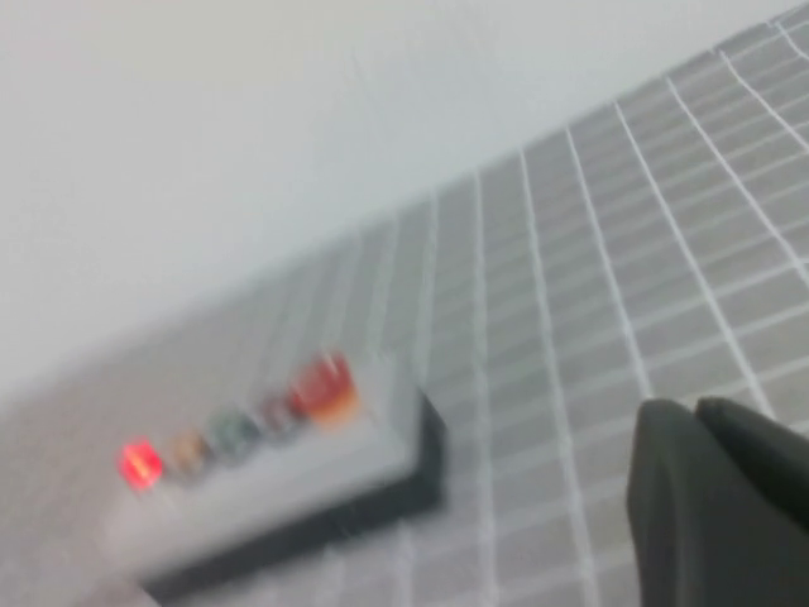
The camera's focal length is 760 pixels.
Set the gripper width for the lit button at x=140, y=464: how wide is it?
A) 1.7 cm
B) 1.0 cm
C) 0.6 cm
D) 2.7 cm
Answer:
D)
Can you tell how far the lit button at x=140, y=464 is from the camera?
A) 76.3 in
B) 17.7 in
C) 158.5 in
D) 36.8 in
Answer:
B)
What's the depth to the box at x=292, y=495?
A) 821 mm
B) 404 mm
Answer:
B)
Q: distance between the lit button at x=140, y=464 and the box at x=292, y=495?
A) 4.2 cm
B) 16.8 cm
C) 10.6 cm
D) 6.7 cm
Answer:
C)
